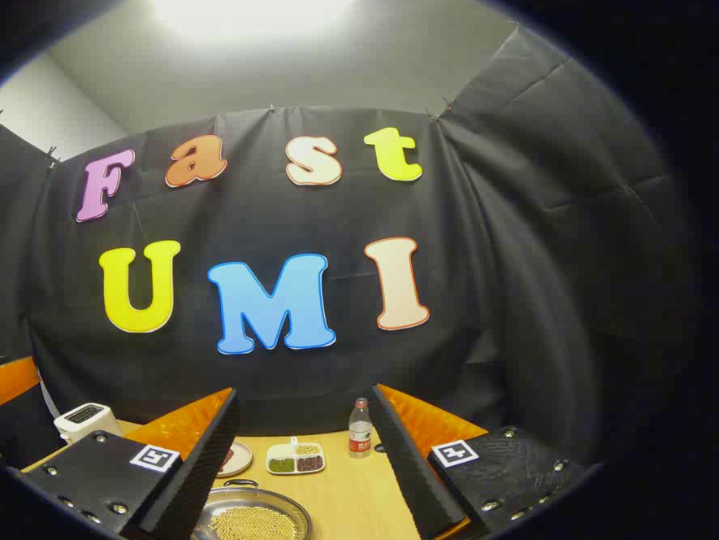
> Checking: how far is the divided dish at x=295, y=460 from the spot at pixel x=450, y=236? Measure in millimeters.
907 millimeters
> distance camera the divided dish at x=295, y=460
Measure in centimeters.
50.3 centimeters
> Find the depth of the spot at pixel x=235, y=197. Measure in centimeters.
69.8 centimeters
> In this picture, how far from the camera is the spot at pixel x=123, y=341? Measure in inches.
20.9 inches
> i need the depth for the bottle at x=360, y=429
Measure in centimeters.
54.6 centimeters
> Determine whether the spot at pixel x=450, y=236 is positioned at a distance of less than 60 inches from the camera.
yes
